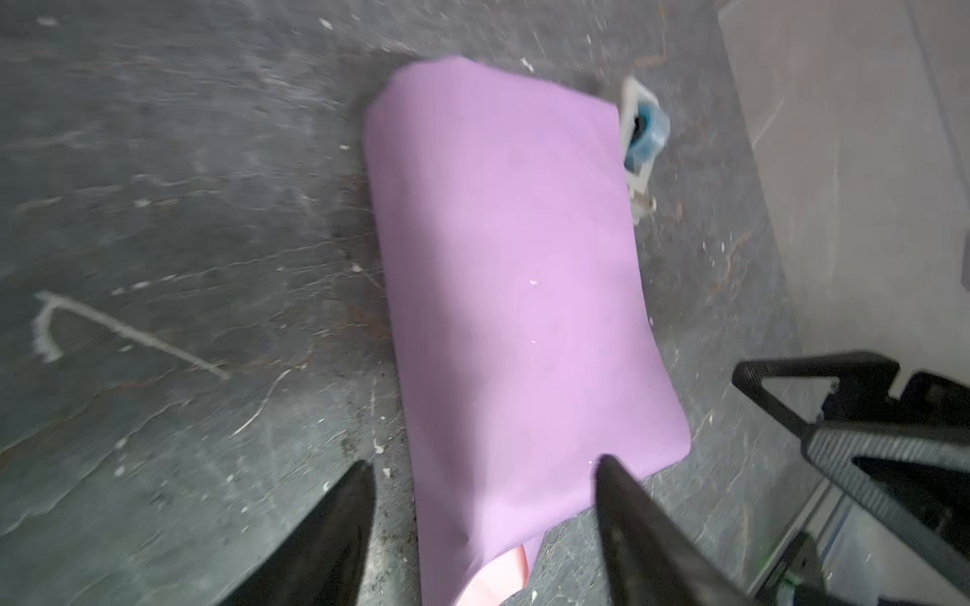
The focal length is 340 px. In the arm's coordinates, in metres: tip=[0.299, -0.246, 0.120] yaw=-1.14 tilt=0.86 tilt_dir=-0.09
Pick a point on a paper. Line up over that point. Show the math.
Paper: pixel (524, 263)
Where the gripper would land: (379, 434)
Offset right in the image ≈ 0.039 m
Offset up in the image ≈ 0.075 m
Image right, in the arm's axes = (cos(yaw), sin(yaw)) = (cos(-1.14), sin(-1.14)) = (0.418, -0.909)
Image up, in the arm's axes = (-sin(yaw), cos(yaw)) = (0.909, 0.418)
Move = offset right × image right + offset up × image up = 0.039 × (0.418, -0.909) + 0.075 × (0.909, 0.418) = (0.084, -0.004) m
Goal = tip + move = (0.299, -0.246) + (0.084, -0.004) = (0.383, -0.250) m
Distance to move = √(0.084² + (-0.004)²) = 0.084 m
Lined up before moving (within 0.02 m)? 0.084 ≥ 0.02, so no
